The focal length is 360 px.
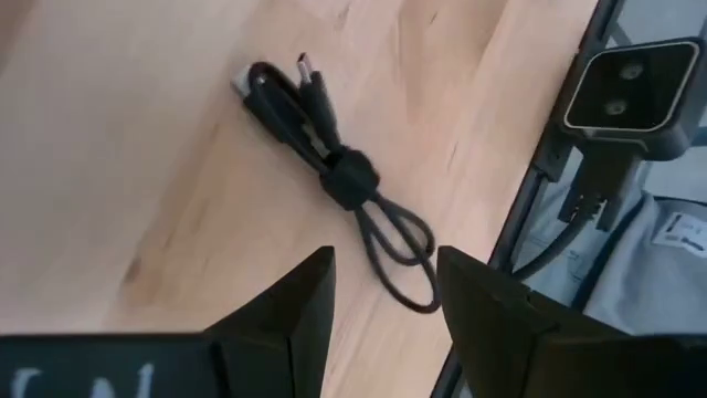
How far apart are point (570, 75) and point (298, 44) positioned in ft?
0.49

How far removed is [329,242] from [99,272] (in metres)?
0.08

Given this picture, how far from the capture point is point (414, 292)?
0.17 m

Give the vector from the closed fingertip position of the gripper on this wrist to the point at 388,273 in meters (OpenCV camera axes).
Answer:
(0.004, 0.013, 0.052)

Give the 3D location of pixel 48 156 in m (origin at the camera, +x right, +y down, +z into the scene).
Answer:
(-0.086, -0.013, 0.098)

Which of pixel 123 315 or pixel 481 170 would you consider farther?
pixel 481 170

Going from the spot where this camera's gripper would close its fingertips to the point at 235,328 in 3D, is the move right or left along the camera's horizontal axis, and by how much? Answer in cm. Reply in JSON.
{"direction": "left", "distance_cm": 3.0}

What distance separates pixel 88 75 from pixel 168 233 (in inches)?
2.00

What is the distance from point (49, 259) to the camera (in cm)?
10.2

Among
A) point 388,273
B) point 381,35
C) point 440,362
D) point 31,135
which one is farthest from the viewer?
point 440,362

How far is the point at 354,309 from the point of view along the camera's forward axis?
157 mm

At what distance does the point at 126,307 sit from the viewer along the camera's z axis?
114 millimetres

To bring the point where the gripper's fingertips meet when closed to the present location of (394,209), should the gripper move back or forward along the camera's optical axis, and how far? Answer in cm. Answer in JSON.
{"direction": "forward", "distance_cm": 4.4}

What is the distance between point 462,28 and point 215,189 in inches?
4.94

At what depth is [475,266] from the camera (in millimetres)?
89

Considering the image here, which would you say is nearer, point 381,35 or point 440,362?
point 381,35

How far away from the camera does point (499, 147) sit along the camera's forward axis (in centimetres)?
18.2

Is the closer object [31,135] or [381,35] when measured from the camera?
[31,135]

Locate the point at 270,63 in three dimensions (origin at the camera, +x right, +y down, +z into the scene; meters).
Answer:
(-0.029, -0.047, 0.122)

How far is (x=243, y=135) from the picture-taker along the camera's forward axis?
122 millimetres

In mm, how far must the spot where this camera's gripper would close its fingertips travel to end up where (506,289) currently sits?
40

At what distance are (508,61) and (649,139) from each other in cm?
7.0

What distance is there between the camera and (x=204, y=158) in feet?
0.39

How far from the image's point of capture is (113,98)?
0.10 m

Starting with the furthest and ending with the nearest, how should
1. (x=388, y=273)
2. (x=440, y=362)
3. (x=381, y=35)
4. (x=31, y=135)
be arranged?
(x=440, y=362)
(x=388, y=273)
(x=381, y=35)
(x=31, y=135)

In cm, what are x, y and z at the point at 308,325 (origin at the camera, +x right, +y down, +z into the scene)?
(-0.9, 2.4, 7.0)

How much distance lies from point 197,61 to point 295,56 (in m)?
0.03
